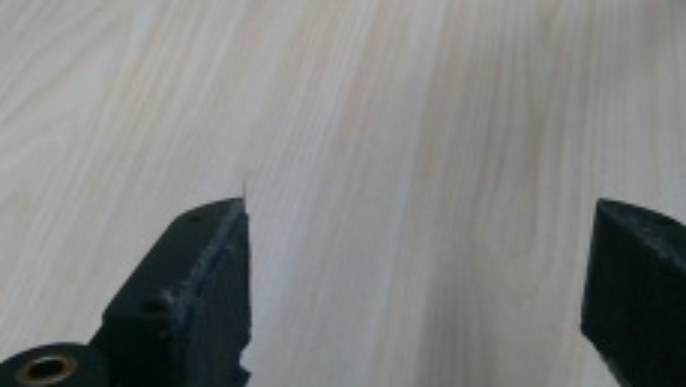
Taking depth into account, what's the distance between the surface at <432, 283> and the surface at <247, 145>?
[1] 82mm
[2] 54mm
[1]
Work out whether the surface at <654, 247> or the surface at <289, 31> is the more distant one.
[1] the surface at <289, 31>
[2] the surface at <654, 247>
[1]
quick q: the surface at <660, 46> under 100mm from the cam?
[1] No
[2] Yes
[1]
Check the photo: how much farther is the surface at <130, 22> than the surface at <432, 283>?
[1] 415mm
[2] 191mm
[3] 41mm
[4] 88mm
[4]
